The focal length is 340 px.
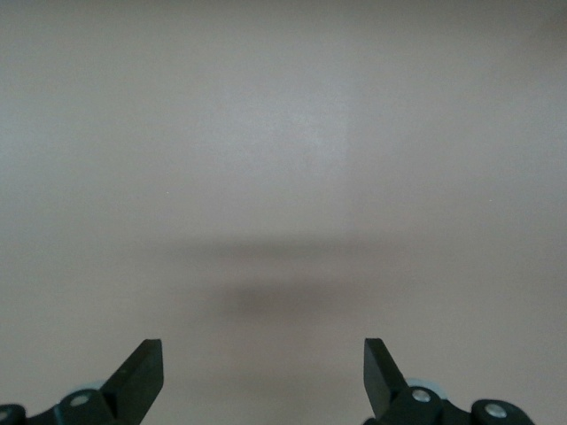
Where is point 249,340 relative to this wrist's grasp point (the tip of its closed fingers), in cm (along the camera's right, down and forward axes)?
(-5.0, 14.2, 39.8)

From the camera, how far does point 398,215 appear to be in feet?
1.766

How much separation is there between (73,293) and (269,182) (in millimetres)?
370

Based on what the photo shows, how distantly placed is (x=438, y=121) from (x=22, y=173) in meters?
0.650

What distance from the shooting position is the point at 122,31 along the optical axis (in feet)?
1.692

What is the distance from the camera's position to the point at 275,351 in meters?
0.560

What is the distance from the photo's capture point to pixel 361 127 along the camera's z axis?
0.523 metres

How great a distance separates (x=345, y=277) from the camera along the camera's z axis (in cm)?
55.2

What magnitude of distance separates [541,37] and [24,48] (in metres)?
0.783

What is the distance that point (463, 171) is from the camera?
52.7cm

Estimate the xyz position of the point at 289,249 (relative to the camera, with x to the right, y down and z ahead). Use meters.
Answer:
(0.005, 0.053, 0.550)

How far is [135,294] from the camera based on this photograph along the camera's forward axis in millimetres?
557

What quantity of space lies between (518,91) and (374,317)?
412 mm

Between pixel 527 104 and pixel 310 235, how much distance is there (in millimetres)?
386

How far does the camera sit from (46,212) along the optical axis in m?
0.542

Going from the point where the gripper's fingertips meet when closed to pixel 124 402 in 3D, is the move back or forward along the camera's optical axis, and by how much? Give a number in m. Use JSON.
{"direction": "back", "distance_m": 0.048}

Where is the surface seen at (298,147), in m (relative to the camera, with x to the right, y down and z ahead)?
(0.018, -0.106, 0.527)

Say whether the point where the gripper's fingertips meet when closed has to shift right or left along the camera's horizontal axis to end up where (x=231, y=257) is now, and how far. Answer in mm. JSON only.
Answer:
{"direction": "left", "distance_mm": 77}

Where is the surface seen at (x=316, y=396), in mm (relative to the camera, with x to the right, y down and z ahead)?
(51, 302, 572)

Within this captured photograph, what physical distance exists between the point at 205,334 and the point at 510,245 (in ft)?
1.685

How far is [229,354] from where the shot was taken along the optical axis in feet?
1.865

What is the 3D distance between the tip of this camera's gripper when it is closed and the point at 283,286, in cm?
39.3
